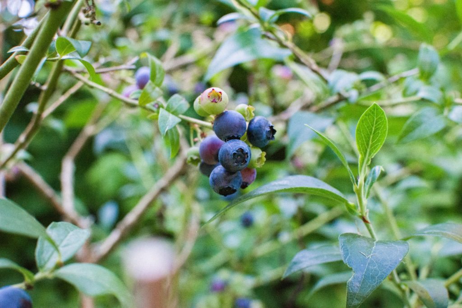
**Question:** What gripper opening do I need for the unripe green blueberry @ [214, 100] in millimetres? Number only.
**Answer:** 11

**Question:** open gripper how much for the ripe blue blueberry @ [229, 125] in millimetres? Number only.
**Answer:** 13

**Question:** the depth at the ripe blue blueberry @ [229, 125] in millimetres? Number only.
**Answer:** 215

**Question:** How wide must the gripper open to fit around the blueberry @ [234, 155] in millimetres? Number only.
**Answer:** 13

